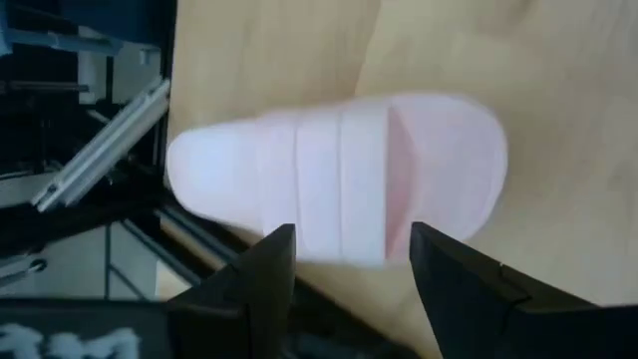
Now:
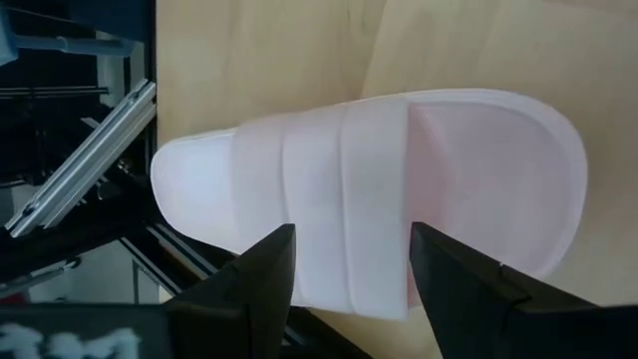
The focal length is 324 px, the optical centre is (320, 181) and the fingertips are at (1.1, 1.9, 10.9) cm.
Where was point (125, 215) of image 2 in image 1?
[132, 199]
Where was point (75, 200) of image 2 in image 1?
[93, 183]
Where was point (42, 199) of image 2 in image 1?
[65, 180]
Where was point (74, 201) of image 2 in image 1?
[92, 184]
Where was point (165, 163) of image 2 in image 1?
[183, 149]
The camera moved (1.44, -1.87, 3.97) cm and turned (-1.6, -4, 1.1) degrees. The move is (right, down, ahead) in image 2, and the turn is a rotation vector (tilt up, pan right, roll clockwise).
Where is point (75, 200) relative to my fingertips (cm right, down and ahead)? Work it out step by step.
Same point in image 1: (93, 183)
Lens distortion: small
Corrected for the turn = (93, 183) rotated by (1.6, 4, -1.1) degrees = (125, 178)
Shift in x = 125 − 75 = 50 px
Pixels from centre = 125 − 320 = -195 px
Depth = (focal length × move right − pixels from centre × move ahead) / shift = (324 × 1.44 − (-195) × 3.97) / 50 = (466.56 − (-774.15)) / 50 = 1240.71 / 50 = 24.8 cm
Right of the camera ≈ -19.0 cm
Down from the camera ≈ 1.5 cm
From the fingertips = (right, down, depth) − fingertips = (-19.0, 1.5, 24.8) − (1.1, 1.9, 10.9) = (-20.1, -0.4, 13.9) cm
Between the fingers? no
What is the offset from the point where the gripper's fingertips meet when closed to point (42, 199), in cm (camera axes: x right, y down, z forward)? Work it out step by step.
Same point in image 1: (65, 180)
Lens distortion: small
Corrected for the turn = (65, 180) rotated by (1.6, 4, -1.1) degrees = (100, 176)
Shift in x = 100 − 42 = 58 px
Pixels from centre = 100 − 320 = -220 px
Depth = (focal length × move right − pixels from centre × move ahead) / shift = (324 × 1.44 − (-220) × 3.97) / 58 = (466.56 − (-873.4)) / 58 = 1339.96 / 58 = 23.1 cm
Right of the camera ≈ -20.1 cm
Down from the camera ≈ 1.4 cm
From the fingertips = (right, down, depth) − fingertips = (-20.1, 1.4, 23.1) − (1.1, 1.9, 10.9) = (-21.2, -0.5, 12.2) cm
Between the fingers? no
